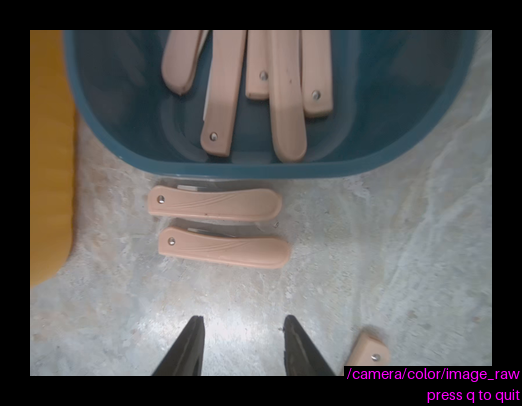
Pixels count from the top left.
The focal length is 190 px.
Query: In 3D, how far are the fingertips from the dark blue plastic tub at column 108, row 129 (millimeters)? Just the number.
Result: 108
